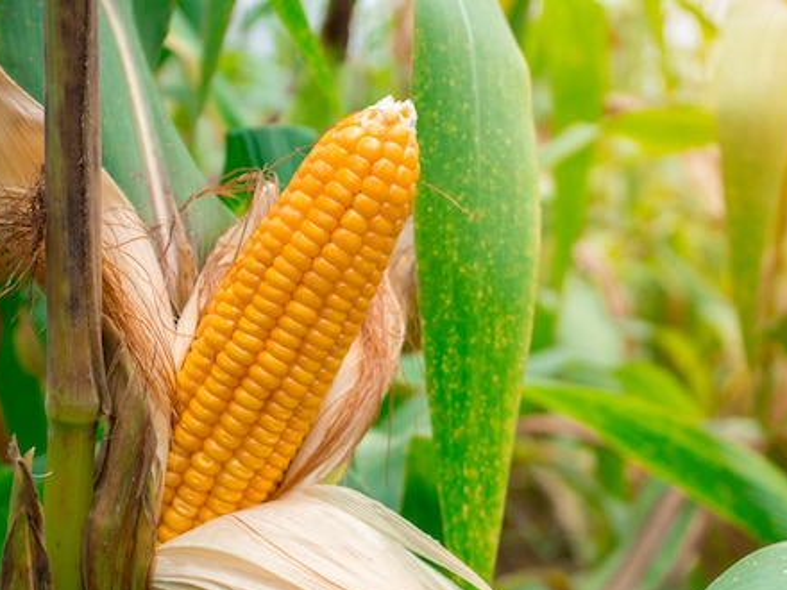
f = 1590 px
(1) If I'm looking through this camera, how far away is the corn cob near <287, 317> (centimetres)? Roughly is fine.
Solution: 57 centimetres
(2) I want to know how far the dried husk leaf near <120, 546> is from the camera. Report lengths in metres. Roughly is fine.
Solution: 0.55 metres
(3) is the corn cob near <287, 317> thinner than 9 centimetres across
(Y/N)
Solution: Y
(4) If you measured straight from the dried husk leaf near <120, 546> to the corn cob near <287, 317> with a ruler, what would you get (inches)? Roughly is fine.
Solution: 4 inches
